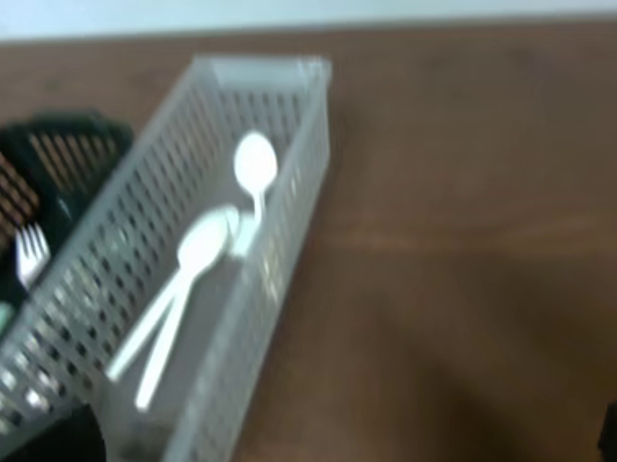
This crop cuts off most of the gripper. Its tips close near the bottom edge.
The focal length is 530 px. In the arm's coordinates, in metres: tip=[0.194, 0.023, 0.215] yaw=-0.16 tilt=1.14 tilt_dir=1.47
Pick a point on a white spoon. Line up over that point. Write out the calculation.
White spoon: pixel (209, 235)
Spot straight below the gripper: below the image
Error right in the image ≈ -0.135 m
Error up in the image ≈ 0.252 m
Image right, in the arm's axes = (cos(yaw), sin(yaw)) = (cos(-0.16), sin(-0.16)) = (0.987, -0.159)
Image up, in the arm's axes = (-sin(yaw), cos(yaw)) = (0.159, 0.987)
Move = error right × image right + error up × image up = -0.135 × (0.987, -0.159) + 0.252 × (0.159, 0.987) = (-0.093, 0.270) m
Goal = tip + move = (0.194, 0.023) + (-0.093, 0.270) = (0.101, 0.293) m
Distance to move = √((-0.093)² + 0.270²) = 0.286 m
Lined up before the move (within 0.02 m)? 0.286 ≥ 0.02, so no
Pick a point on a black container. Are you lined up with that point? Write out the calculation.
Black container: pixel (31, 177)
Spot straight below the gripper: below the image
Error right in the image ≈ -0.284 m
Error up in the image ≈ 0.297 m
Image right, in the arm's axes = (cos(yaw), sin(yaw)) = (cos(-0.16), sin(-0.16)) = (0.987, -0.159)
Image up, in the arm's axes = (-sin(yaw), cos(yaw)) = (0.159, 0.987)
Move = error right × image right + error up × image up = -0.284 × (0.987, -0.159) + 0.297 × (0.159, 0.987) = (-0.233, 0.338) m
Goal = tip + move = (0.194, 0.023) + (-0.233, 0.338) = (-0.039, 0.361) m
Distance to move = √((-0.233)² + 0.338²) = 0.411 m
Lined up (within 0.02 m)? 0.411 ≥ 0.02, so no
